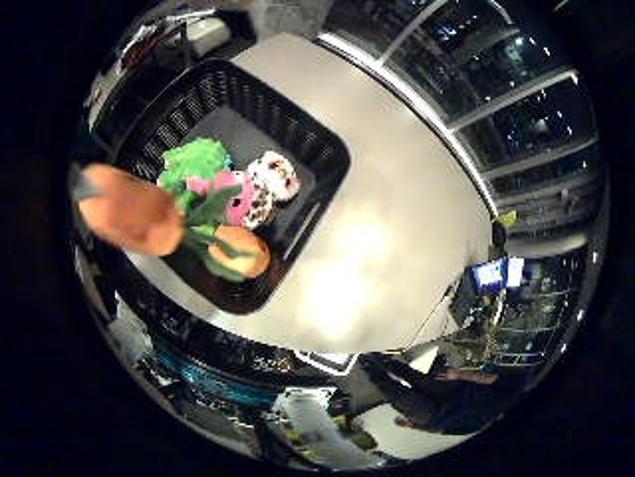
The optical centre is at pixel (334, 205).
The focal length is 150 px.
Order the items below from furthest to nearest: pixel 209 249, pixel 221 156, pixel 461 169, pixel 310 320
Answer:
pixel 461 169 → pixel 310 320 → pixel 221 156 → pixel 209 249

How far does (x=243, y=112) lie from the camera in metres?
0.280

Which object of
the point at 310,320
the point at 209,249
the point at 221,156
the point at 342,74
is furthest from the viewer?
the point at 342,74

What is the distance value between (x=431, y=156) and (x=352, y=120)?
0.419 m

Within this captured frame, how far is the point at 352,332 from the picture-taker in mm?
311

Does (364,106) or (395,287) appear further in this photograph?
(364,106)

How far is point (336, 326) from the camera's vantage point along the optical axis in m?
0.299

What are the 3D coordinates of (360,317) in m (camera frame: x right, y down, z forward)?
(0.063, 0.317, 0.329)

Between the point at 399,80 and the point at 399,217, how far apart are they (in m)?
1.925

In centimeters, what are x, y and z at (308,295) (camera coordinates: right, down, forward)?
(-6.3, 21.6, 29.4)

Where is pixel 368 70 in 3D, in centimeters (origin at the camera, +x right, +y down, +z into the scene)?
(36.4, -148.3, 134.7)

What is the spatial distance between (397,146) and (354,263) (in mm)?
420

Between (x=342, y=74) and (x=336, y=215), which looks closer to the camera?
(x=336, y=215)

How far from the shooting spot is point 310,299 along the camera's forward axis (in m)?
0.293

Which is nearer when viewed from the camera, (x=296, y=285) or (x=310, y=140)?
(x=310, y=140)

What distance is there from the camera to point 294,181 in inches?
10.73

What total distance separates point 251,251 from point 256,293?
62mm

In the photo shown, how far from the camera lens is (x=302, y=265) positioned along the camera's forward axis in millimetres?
303

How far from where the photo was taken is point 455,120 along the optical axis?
146.7 cm

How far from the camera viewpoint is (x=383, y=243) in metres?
0.398

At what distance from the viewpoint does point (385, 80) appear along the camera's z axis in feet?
4.501

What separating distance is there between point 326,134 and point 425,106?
6.733 feet

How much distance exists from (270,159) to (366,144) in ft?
0.974
